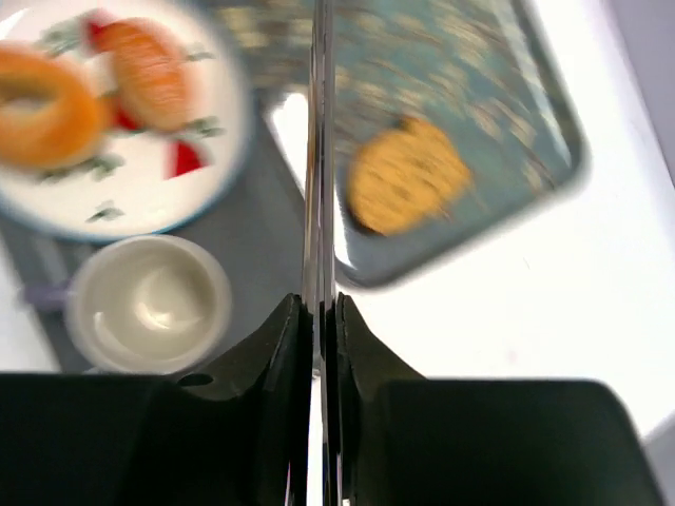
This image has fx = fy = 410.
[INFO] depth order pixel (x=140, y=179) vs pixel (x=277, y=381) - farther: pixel (x=140, y=179)
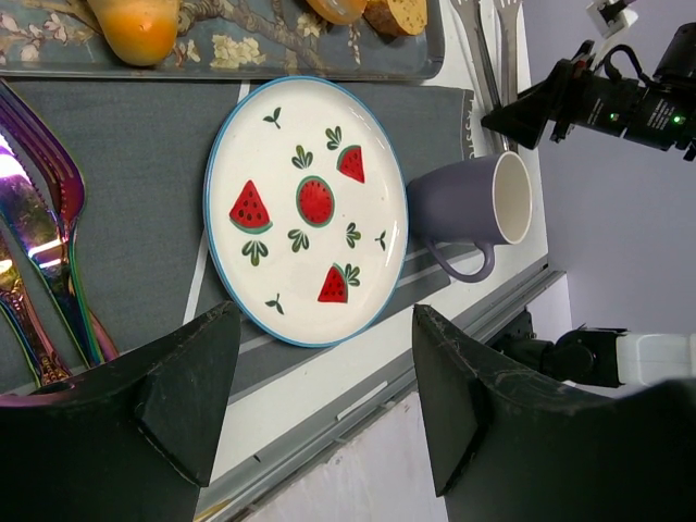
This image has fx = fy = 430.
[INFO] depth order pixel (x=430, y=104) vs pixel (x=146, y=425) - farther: pixel (x=430, y=104)
